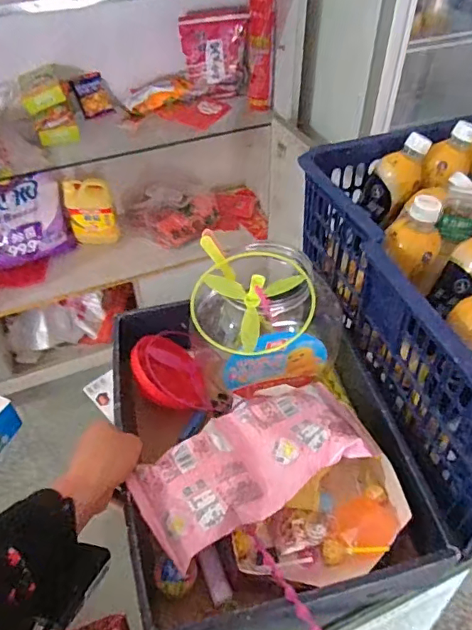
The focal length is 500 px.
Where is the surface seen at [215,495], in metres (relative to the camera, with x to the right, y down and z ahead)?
(-0.019, 0.166, 0.458)

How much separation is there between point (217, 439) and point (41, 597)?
198mm

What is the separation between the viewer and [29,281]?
59.44 inches

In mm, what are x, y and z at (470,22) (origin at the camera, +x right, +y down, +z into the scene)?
(593, -738, 1260)

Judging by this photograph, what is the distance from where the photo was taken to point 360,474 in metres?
0.57

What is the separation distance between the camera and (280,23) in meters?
1.20

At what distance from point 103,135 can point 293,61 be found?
55.1 cm

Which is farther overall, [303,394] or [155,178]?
[155,178]

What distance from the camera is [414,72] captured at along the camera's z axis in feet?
4.89

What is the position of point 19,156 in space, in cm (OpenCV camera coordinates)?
(-51.5, -37.8, 118.8)

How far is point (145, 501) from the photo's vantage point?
47.6 centimetres

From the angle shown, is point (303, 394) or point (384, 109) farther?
point (384, 109)

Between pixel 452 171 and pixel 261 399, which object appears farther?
pixel 452 171

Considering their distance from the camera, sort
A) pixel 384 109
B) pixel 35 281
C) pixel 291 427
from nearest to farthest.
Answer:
1. pixel 291 427
2. pixel 384 109
3. pixel 35 281

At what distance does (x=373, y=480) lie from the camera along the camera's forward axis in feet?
1.88

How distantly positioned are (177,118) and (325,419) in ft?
3.61

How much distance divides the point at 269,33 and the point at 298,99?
0.17 metres

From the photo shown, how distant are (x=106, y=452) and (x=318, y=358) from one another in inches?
10.11

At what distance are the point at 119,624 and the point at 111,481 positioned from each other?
14.0cm

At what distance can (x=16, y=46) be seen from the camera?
4.338 ft

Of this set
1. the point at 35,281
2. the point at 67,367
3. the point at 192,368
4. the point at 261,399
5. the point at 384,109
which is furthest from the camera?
the point at 35,281

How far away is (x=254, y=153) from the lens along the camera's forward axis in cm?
161.9

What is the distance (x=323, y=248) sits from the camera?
27.14 inches
